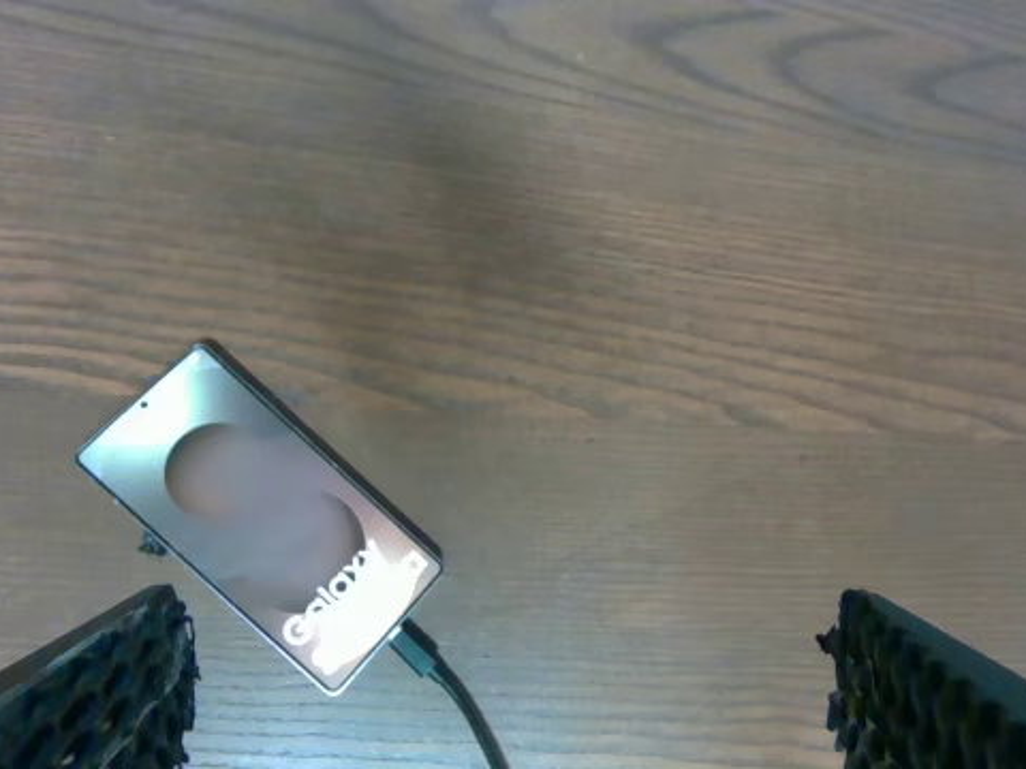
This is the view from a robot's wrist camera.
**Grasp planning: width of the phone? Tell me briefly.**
0.08 m or so.

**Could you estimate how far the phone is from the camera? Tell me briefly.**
Close to 0.33 m.

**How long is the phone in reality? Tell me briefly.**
Around 0.16 m long.

